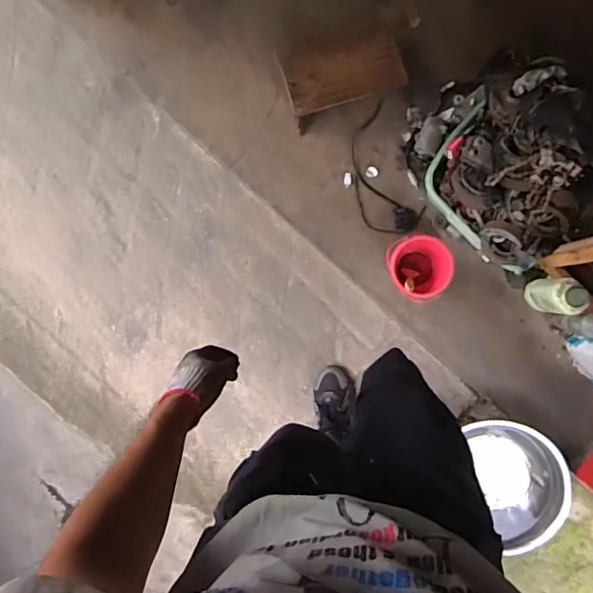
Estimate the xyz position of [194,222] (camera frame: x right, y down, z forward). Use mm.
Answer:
(-306, -220, 1527)

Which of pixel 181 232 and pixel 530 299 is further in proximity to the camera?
pixel 181 232

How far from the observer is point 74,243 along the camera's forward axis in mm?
1619

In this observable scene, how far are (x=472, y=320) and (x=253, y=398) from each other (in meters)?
0.688

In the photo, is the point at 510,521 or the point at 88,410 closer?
the point at 510,521

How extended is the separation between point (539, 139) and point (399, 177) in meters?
0.403

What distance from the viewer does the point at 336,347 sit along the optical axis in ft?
4.909

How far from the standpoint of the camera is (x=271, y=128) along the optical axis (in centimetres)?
145.8

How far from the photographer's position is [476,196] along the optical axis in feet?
3.941

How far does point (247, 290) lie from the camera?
1512mm

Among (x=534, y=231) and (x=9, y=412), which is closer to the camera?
(x=534, y=231)

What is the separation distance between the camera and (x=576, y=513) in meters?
1.471

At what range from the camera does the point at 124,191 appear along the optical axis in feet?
5.088

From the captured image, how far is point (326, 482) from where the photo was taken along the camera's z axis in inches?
26.00

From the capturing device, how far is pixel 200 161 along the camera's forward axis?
150.2 centimetres

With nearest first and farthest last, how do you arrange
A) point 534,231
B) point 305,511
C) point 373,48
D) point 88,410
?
point 305,511, point 534,231, point 373,48, point 88,410

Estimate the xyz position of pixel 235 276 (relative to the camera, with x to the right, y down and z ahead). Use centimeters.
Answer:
(-18.4, -6.0, 152.5)

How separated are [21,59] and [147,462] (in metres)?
1.547

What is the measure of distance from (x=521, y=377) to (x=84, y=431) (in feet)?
4.807

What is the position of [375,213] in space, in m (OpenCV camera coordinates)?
(0.222, -0.233, 1.437)

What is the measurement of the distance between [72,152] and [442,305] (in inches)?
47.08

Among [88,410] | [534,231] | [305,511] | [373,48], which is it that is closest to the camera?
[305,511]

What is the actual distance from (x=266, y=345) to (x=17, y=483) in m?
1.190
